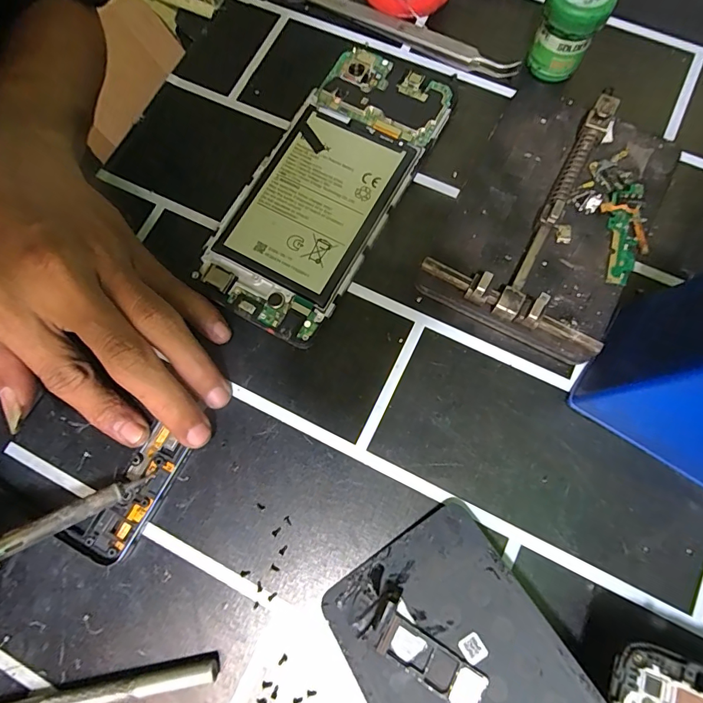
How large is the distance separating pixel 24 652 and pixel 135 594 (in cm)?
5.0

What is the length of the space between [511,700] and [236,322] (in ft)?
0.62

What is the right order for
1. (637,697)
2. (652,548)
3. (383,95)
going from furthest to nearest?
(383,95) > (652,548) > (637,697)

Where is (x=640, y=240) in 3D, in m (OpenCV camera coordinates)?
(0.136, -0.052, 0.203)

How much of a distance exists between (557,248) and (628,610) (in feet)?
0.52

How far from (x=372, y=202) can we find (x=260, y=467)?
0.458 feet

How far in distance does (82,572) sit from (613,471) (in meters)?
0.24

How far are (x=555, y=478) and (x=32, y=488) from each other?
0.772 feet

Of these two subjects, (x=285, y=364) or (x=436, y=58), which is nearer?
(x=285, y=364)

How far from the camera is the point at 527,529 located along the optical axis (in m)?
0.18

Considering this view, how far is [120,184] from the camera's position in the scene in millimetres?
233

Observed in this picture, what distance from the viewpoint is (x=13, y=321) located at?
17.1cm

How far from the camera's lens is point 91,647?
180mm

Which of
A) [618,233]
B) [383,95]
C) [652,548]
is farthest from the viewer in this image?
[383,95]

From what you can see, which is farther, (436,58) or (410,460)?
(436,58)

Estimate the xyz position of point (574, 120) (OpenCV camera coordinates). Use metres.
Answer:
(0.116, -0.120, 0.224)

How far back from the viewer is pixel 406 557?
18.0 cm

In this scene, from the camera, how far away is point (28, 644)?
181 mm

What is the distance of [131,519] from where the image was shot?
0.19 m

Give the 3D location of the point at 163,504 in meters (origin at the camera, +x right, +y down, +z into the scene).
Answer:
(-0.084, 0.068, 0.192)

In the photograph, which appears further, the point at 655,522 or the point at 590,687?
the point at 655,522

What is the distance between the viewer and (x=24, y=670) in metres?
0.18

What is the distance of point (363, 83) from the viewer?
236 mm
